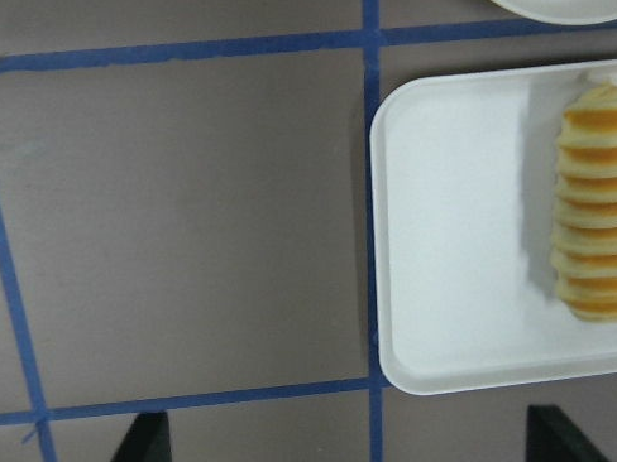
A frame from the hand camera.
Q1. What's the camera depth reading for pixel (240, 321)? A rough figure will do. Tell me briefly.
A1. About 16 in from the camera.

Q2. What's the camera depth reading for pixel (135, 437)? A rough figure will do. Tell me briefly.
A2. About 5 in from the camera.

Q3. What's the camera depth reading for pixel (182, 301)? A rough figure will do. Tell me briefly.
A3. About 16 in from the camera.

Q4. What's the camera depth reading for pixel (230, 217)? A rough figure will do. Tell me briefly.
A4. About 15 in from the camera.

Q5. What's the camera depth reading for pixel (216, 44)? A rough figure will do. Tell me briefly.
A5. About 13 in from the camera.

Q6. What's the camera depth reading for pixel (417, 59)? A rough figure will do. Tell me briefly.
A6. About 14 in from the camera.

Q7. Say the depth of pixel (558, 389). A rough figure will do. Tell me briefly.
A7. Estimated at 18 in.

